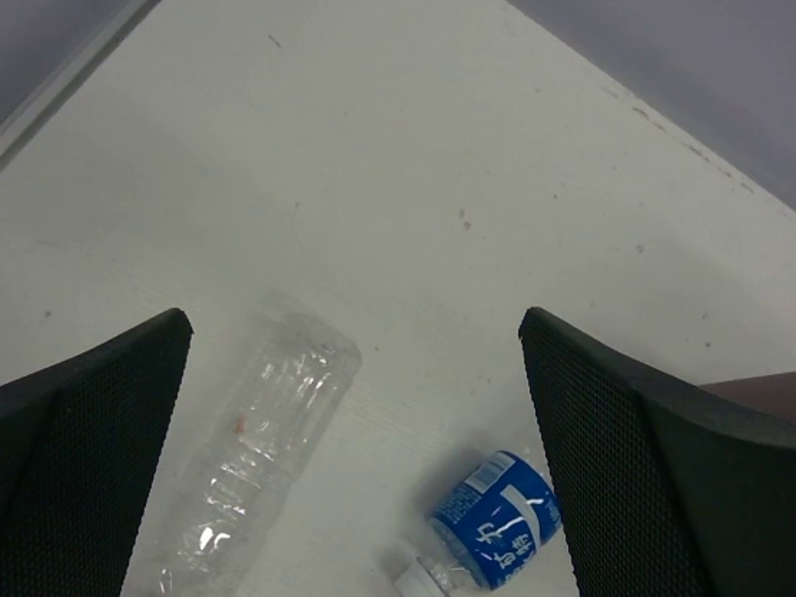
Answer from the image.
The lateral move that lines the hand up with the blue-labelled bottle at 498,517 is 3 in to the right.
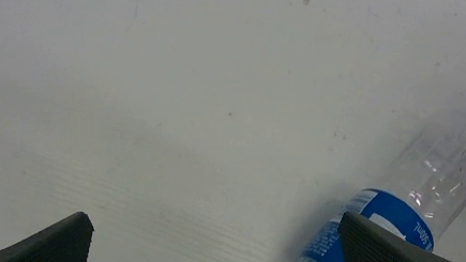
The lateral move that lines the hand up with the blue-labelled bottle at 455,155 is 8 in to the right.
